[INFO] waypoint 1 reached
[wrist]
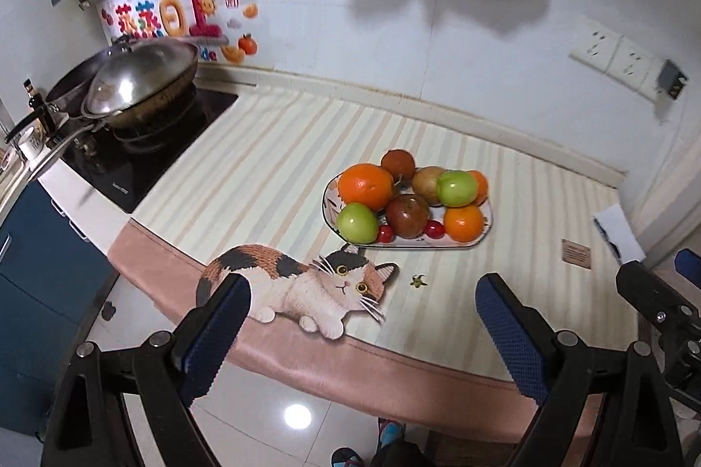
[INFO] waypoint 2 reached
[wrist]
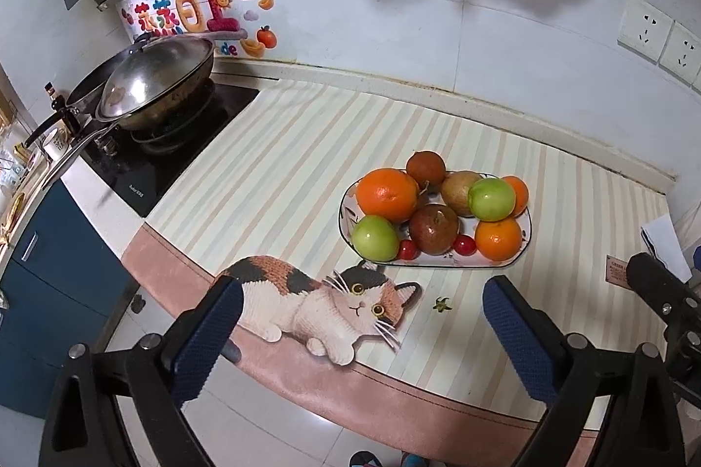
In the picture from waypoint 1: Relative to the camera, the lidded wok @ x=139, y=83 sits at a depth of 17.9 inches.
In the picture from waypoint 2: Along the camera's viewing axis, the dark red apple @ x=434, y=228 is 13.9 inches out.
